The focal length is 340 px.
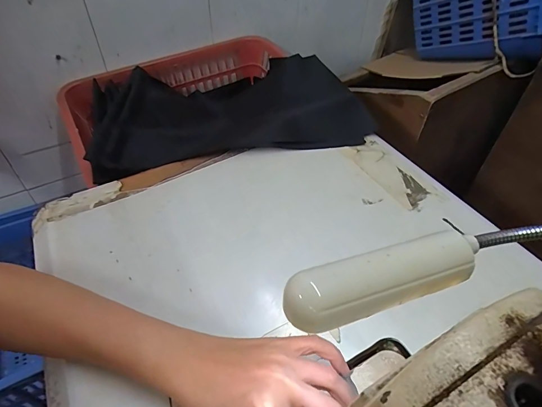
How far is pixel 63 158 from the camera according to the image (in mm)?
773

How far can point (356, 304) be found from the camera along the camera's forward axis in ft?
0.412

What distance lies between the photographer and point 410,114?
71.9cm

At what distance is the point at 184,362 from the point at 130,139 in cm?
38.2

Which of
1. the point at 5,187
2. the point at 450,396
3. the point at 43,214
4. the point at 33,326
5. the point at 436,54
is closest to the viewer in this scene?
the point at 450,396

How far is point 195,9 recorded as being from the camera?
890 mm

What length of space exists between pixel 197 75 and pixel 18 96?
416 mm

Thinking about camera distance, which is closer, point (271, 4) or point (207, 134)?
point (207, 134)

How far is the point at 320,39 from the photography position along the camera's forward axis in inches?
40.86

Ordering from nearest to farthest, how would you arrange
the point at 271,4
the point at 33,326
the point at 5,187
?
the point at 33,326
the point at 5,187
the point at 271,4

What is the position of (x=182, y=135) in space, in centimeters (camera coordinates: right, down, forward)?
(-15.7, -12.1, 59.6)

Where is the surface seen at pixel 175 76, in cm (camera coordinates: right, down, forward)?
(-22.6, -30.0, 79.2)

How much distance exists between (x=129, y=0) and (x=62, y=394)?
0.654 metres

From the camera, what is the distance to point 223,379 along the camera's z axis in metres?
0.240

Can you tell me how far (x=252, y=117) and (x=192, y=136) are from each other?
0.130 metres

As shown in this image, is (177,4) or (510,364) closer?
(510,364)

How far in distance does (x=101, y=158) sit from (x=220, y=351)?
353 mm

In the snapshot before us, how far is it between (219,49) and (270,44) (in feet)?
0.420

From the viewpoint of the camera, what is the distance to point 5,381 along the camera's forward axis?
1.623 ft

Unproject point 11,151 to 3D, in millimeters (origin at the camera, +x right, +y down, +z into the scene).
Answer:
(-571, -114, 740)

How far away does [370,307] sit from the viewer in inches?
5.05

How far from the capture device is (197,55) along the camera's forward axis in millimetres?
788

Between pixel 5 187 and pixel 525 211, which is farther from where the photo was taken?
pixel 525 211
